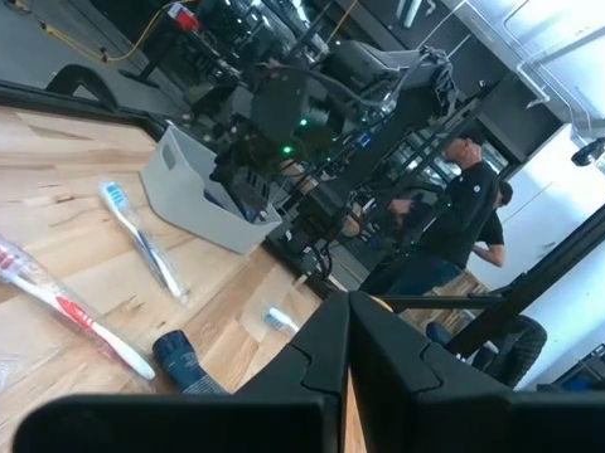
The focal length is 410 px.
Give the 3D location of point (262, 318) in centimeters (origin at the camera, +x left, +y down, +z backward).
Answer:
(5.3, 12.4, -54.6)

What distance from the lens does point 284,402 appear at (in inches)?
1.36

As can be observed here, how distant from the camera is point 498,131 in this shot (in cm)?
499.8

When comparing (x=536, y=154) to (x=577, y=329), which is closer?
(x=577, y=329)

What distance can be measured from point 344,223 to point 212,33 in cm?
441.8

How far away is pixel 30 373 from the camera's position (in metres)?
0.26

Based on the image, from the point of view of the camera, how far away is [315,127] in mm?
458

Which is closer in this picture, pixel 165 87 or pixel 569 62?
pixel 569 62

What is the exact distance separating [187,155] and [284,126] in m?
0.24

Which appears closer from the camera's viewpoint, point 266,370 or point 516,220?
point 266,370

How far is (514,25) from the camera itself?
422.6cm

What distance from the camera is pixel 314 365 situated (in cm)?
6.5

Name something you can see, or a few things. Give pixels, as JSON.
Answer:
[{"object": "person", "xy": [460, 206]}]

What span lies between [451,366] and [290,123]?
1.314 ft

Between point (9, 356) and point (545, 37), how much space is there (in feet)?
16.46

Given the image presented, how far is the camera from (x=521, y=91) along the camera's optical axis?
16.060 ft

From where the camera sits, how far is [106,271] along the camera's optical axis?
1.276 feet

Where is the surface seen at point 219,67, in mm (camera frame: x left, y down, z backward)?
(895, -1735, -4468)
